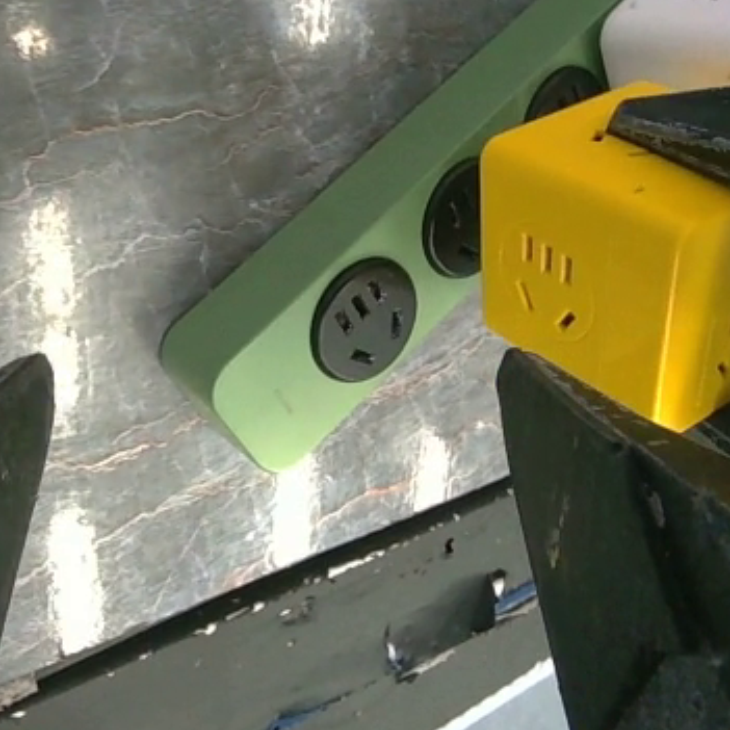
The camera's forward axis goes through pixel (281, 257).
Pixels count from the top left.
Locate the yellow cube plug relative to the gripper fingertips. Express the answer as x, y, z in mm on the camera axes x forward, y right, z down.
(13, 79, -13)
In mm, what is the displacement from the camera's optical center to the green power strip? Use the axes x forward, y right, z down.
(208, -11, 25)
